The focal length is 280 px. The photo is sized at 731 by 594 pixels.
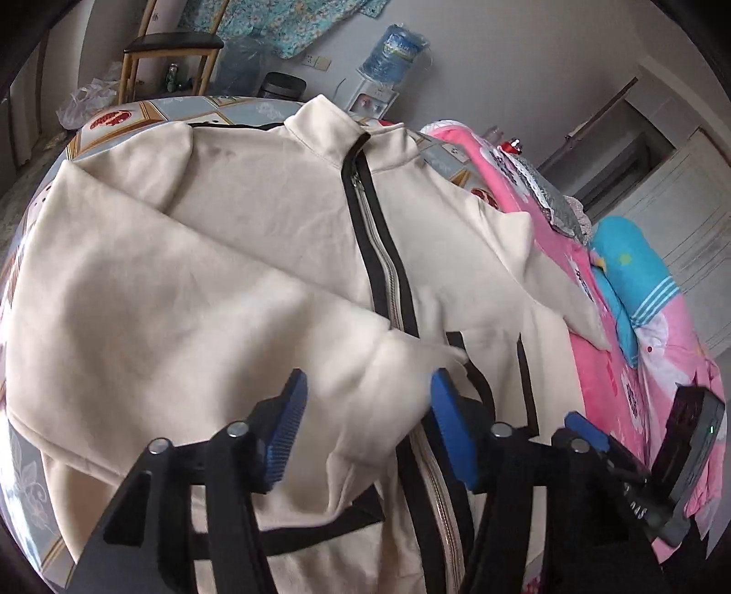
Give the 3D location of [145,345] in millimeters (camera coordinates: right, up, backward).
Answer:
(-118, -21, -116)

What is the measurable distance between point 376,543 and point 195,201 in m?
0.25

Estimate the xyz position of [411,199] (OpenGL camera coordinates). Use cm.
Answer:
(5.2, 11.9, -29.4)

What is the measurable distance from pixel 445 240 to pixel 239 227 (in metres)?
0.21

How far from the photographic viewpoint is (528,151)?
2.03 m

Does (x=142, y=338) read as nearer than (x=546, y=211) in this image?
Yes

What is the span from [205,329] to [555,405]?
1.114 feet

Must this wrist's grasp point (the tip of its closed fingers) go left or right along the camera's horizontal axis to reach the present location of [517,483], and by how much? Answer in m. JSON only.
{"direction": "right", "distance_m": 0.038}

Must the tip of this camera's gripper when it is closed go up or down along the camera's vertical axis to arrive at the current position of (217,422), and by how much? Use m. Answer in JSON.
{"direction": "down", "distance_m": 0.020}

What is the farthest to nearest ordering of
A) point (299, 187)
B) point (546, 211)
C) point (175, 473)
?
point (546, 211), point (299, 187), point (175, 473)

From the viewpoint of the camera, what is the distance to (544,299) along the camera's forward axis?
34.7 centimetres

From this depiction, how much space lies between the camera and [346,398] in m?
0.15

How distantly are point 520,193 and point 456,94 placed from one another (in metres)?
1.55

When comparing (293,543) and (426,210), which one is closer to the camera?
(293,543)

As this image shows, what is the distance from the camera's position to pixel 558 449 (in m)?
0.06

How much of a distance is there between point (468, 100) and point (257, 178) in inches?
84.50

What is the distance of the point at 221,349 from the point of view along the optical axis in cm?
13.3

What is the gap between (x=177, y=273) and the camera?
0.14 meters

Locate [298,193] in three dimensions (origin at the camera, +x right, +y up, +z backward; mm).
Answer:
(-60, 101, -232)

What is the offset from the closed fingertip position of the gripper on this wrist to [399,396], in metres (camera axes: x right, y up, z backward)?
(0.019, -0.015, -0.018)

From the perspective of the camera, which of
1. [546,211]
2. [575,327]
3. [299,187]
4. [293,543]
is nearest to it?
[293,543]

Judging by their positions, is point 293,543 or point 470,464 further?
point 293,543

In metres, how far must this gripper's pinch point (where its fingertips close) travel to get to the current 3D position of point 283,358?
0.05

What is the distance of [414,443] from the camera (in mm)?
161

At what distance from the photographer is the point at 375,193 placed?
0.909ft

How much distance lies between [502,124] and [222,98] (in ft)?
7.75

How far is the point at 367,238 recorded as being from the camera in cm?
24.3
